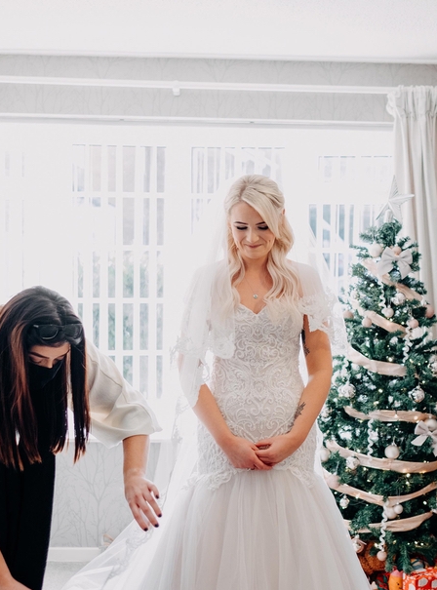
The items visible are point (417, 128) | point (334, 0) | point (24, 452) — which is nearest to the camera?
point (24, 452)

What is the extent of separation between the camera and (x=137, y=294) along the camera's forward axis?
403 centimetres

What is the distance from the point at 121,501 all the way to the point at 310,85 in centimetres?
252

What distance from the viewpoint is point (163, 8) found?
3.12 meters

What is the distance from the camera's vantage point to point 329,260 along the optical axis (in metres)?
4.06

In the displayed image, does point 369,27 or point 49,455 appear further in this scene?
point 369,27

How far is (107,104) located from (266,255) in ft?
6.33

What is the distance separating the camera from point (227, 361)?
2218mm

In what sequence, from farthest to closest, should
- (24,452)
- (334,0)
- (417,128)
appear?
(417,128) > (334,0) > (24,452)

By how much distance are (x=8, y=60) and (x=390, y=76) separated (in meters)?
2.06

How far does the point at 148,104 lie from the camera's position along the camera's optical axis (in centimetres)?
384

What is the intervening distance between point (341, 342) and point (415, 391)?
0.87 metres

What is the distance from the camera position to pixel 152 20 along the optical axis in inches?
129

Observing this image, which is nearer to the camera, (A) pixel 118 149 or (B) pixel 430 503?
(B) pixel 430 503

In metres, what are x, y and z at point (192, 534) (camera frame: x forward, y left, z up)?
(2.03, 0.08, -0.72)

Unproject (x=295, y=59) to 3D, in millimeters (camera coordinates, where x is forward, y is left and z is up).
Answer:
(3784, -413, 1261)

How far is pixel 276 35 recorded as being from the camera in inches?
135

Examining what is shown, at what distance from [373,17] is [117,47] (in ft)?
4.34

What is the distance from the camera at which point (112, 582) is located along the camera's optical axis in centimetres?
233

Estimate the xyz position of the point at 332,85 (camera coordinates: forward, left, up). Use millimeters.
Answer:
(3808, -618, 1133)

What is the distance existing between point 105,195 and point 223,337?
212 cm

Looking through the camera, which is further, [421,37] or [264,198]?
[421,37]

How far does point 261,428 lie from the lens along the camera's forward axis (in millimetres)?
2139
